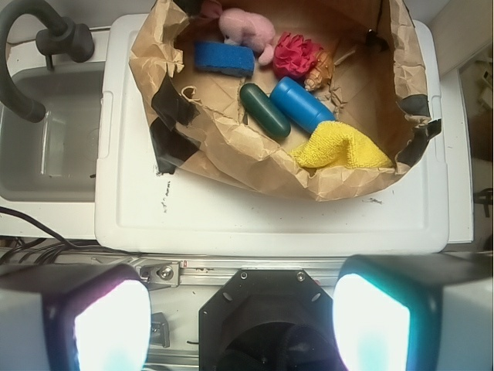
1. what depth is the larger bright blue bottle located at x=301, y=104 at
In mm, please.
The larger bright blue bottle located at x=301, y=104 sits about 265 mm away.
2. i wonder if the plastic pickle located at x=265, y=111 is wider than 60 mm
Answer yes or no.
No
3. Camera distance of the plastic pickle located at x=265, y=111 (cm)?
Depth: 27.1 cm.
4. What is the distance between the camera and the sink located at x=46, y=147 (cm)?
29.9 cm.
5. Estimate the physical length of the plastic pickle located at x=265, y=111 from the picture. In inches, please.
Maybe 2.9 in.
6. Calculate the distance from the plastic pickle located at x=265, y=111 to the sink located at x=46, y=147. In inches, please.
It comes to 10.5 in.
